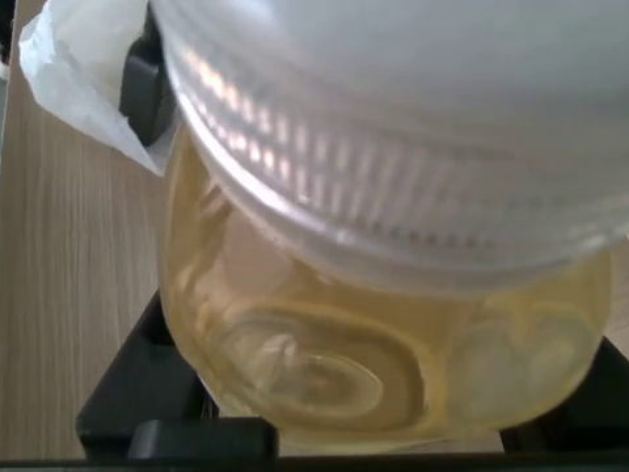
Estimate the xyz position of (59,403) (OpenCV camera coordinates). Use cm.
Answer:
(-17.1, 11.2, 28.1)

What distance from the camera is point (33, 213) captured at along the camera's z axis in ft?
1.14

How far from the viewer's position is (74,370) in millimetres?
296

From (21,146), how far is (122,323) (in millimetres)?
194

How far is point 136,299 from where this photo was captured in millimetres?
347

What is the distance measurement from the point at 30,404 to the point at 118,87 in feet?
1.02

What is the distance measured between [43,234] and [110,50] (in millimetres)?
204

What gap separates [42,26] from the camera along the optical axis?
0.34 metres

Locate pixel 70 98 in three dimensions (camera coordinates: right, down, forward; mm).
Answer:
(-215, -121, 368)

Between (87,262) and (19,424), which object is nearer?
(19,424)

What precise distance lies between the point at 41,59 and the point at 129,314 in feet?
0.73

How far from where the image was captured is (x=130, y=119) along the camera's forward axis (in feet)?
1.33

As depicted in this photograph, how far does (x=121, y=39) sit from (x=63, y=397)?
0.34 metres

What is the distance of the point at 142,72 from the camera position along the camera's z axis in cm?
37.1

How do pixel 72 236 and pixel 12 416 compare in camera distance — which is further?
pixel 72 236

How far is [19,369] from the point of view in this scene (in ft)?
0.93

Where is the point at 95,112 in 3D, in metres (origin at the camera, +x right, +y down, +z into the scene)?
(-0.192, -0.109, 0.368)

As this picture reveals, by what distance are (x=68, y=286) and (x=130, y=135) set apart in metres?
0.14

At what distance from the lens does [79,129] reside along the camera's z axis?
39.8cm

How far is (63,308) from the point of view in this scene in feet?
1.04

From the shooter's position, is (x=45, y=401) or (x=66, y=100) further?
(x=66, y=100)
